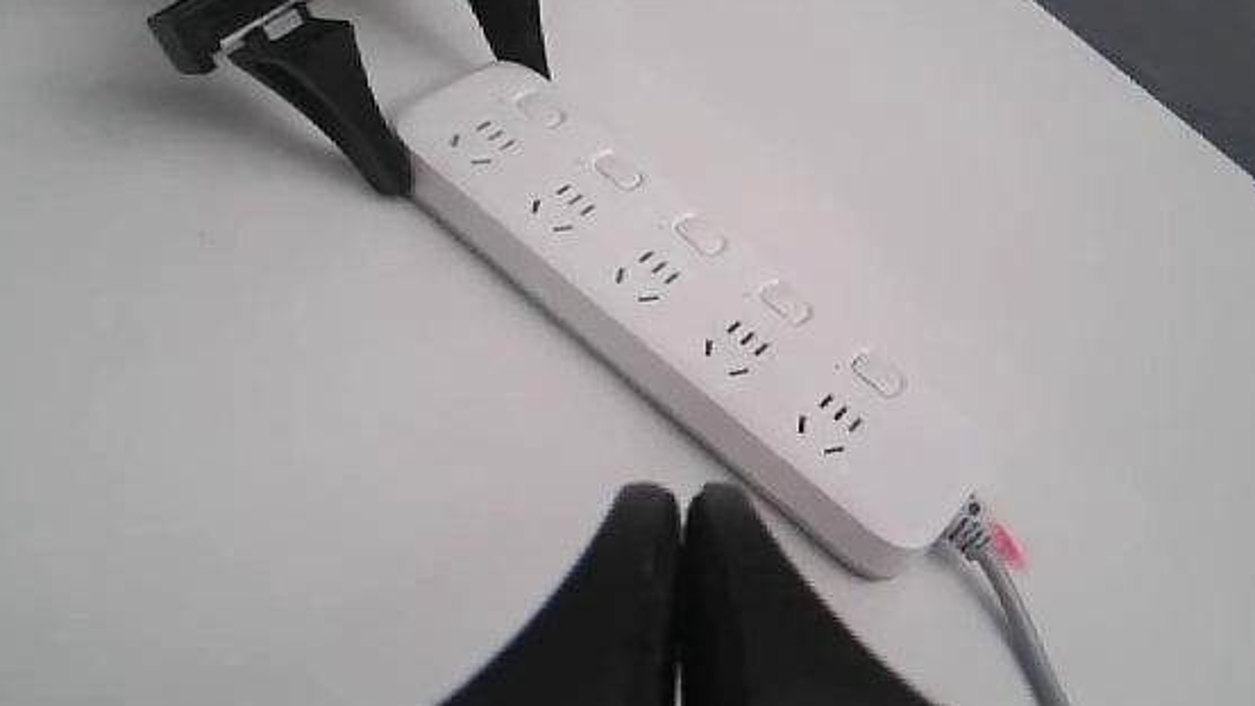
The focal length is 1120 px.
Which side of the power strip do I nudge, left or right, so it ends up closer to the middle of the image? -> right
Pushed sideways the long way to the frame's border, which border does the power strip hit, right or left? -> left
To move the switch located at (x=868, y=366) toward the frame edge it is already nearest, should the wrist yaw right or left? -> left
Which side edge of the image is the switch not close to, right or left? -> left
